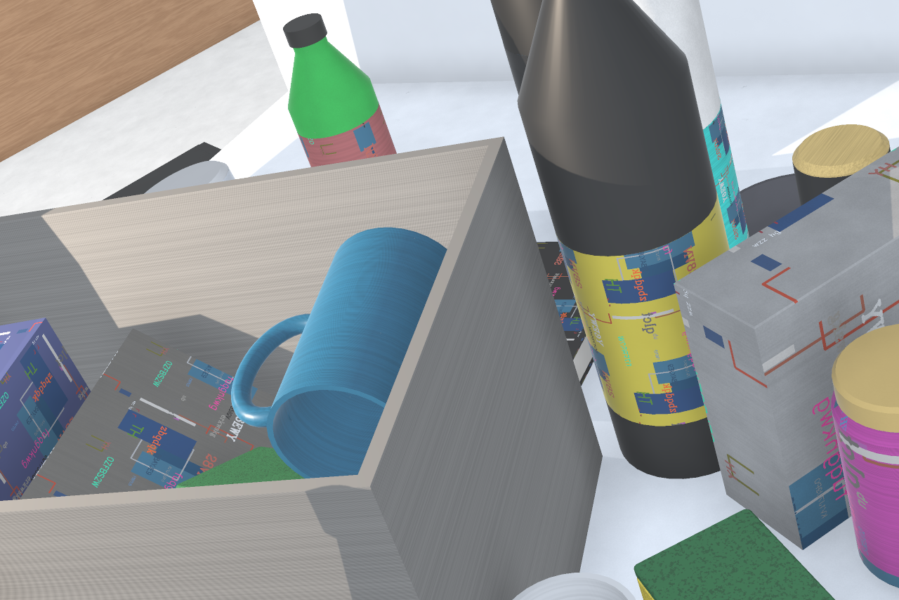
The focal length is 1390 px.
What depth would a depth sensor at the camera report for the mug at <343, 353>? ~63.4 centimeters
How far would I have to move to get from the spot at <301, 480> to the mug at <343, 353> in a straight line? ~11.8 centimeters
depth from camera for the spot at <373, 516> ~51.8 centimeters
What's the camera's distance to the spot at <282, 232>? ~77.2 centimeters
Is the spot at <879, 336> nearer the camera than the spot at <301, 480> is? True or false? false
Is the spot at <201, 305> or is the spot at <502, 237> the farther one from the camera? the spot at <201, 305>
